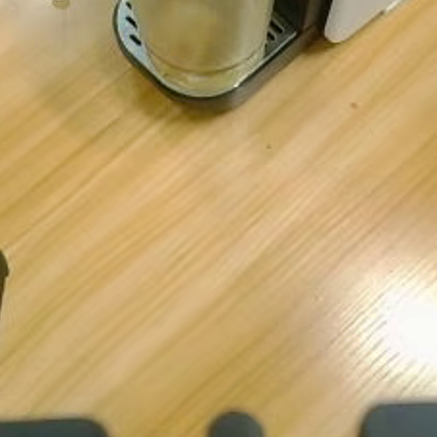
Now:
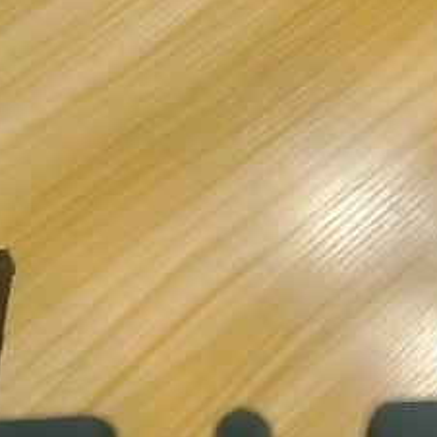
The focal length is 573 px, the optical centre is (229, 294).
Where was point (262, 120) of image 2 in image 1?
[324, 363]
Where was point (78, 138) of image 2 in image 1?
[150, 404]
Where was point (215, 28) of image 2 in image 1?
[269, 279]
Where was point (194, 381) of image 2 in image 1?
out of view
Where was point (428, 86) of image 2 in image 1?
out of view
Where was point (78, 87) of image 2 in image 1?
[146, 355]
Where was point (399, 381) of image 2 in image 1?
out of view
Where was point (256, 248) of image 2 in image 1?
out of view
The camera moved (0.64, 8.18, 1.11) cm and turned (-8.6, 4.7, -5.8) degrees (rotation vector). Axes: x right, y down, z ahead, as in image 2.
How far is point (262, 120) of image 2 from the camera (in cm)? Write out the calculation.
In image 1: (324, 363)
Lens distortion: small
Without the rotation = (324, 363) rotated by (8.6, -4.7, 5.8) degrees = (273, 283)
Shift in y = 283 − 120 = 163 px
Pixels from centre = 283 − 294 = -11 px
Depth = (focal length × move down − pixels from centre × move ahead) ÷ shift = (573 × 8.18 − (-11) × 1.11) ÷ 163 = (4687.14 − (-12.21)) ÷ 163 = 4699.35 ÷ 163 = 28.8 cm
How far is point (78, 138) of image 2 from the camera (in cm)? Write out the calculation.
In image 1: (150, 404)
Lens distortion: small
Without the rotation = (150, 404) rotated by (8.6, -4.7, 5.8) degrees = (97, 307)
Shift in y = 307 − 138 = 169 px
Pixels from centre = 307 − 294 = 13 px
Depth = (focal length × move down − pixels from centre × move ahead) ÷ shift = (573 × 8.18 − 13 × 1.11) ÷ 169 = (4687.14 − 14.43) ÷ 169 = 4672.71 ÷ 169 = 27.6 cm
